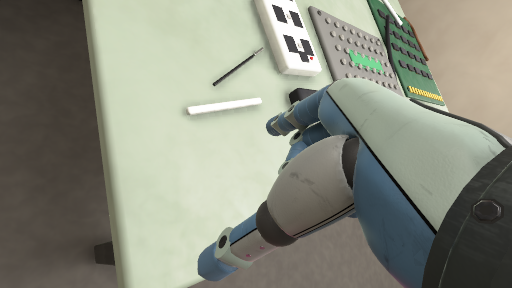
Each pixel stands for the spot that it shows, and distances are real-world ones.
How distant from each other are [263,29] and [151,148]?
1.325 feet

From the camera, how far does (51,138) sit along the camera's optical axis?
0.901 m

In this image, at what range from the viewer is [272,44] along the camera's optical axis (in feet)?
1.878

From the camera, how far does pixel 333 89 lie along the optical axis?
0.349 ft

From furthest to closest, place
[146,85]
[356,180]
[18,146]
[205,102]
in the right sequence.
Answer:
1. [18,146]
2. [205,102]
3. [146,85]
4. [356,180]

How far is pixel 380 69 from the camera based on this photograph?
36.03 inches

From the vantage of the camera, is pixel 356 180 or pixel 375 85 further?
pixel 375 85

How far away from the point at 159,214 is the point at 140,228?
2.7 centimetres

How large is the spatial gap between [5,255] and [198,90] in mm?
823

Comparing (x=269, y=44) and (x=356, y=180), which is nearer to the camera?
(x=356, y=180)

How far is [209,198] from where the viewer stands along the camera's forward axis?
36.8 centimetres

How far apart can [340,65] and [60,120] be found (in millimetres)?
994

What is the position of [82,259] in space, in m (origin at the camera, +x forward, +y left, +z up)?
(0.843, 0.575, -0.383)

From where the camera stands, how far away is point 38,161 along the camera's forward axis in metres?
0.858

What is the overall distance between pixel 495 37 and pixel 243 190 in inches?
126.00

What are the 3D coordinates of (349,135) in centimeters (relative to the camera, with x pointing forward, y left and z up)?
(8.2, -3.0, 0.3)

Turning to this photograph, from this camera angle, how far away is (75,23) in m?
1.086

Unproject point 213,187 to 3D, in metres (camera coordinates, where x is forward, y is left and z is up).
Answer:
(0.378, 0.063, -0.065)

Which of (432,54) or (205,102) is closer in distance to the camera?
(205,102)

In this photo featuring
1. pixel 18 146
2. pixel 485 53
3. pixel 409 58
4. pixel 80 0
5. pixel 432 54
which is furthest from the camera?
pixel 432 54

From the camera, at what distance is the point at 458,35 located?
8.522 ft

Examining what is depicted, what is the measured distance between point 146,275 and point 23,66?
1049 mm

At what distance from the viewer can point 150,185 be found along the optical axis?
0.325 metres
